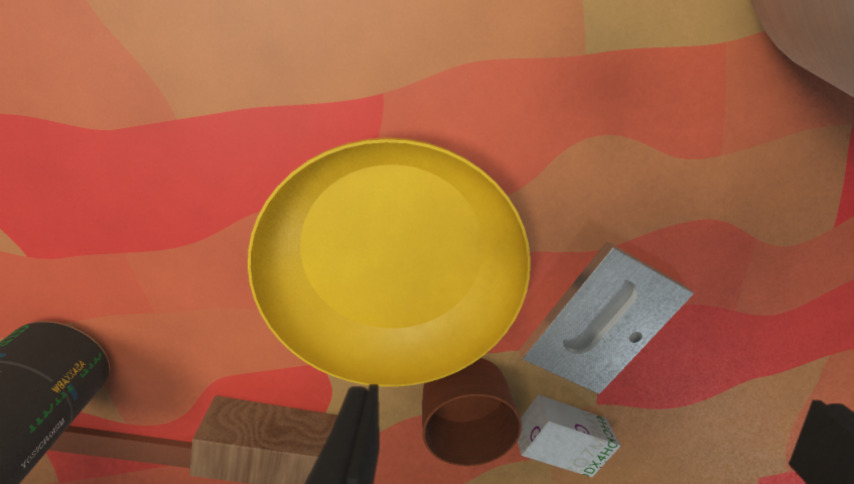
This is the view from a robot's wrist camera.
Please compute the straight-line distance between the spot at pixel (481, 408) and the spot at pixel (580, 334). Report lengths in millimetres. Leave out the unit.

80

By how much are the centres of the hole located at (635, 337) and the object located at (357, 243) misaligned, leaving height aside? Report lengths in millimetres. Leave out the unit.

152

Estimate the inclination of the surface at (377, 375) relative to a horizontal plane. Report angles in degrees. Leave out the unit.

80

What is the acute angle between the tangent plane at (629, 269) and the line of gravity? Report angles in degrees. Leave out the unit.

90

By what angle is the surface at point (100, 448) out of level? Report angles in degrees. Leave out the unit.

0

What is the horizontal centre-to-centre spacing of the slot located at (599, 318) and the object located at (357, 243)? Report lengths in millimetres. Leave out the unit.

124

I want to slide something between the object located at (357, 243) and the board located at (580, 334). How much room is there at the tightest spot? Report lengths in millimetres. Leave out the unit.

37

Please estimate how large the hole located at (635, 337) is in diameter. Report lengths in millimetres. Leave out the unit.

8

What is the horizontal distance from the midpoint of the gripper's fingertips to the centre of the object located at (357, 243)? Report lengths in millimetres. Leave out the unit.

54

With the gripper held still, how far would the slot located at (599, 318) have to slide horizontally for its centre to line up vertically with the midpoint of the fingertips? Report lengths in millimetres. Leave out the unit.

103

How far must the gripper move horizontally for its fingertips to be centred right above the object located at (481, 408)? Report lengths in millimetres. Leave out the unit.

130

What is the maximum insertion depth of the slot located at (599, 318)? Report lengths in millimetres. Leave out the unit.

5

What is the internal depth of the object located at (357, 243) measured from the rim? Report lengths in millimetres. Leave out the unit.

27

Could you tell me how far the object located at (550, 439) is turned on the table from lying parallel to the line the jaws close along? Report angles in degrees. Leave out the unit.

25

